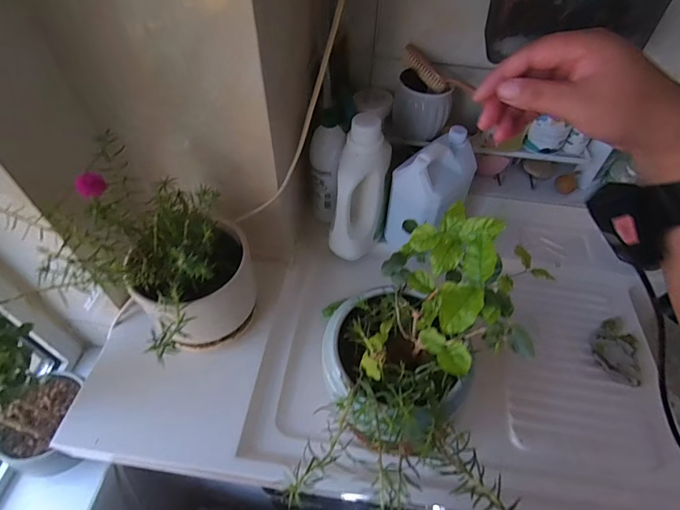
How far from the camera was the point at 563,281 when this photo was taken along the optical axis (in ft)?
2.530

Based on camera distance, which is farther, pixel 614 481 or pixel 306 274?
pixel 306 274

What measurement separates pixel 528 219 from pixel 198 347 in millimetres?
678

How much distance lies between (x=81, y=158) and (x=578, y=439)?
0.787 metres

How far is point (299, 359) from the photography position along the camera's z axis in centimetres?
66.0

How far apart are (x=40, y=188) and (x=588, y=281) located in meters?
0.890

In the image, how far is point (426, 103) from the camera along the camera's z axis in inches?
28.58

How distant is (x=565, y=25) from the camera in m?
0.623

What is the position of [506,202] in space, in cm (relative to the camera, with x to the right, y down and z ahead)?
(34.9, -11.0, 84.0)

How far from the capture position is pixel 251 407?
0.598m

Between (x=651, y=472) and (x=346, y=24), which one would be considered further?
(x=346, y=24)

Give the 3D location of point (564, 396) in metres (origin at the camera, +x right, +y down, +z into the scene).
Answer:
(0.350, 0.221, 0.624)

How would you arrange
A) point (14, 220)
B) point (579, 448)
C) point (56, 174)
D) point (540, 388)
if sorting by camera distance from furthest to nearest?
point (540, 388), point (579, 448), point (56, 174), point (14, 220)

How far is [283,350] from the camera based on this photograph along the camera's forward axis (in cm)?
66.0

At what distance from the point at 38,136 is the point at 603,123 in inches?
22.63

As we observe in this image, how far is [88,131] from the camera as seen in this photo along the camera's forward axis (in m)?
0.538

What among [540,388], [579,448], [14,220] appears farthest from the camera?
[540,388]

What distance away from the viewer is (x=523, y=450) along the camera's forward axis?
579 mm

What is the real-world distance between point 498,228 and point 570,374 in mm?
453

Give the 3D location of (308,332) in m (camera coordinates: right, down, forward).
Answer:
(-0.052, 0.132, 0.692)

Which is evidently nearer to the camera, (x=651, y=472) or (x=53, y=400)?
(x=651, y=472)

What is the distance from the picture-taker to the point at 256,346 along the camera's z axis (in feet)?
2.136

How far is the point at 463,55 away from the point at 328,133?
0.903 ft
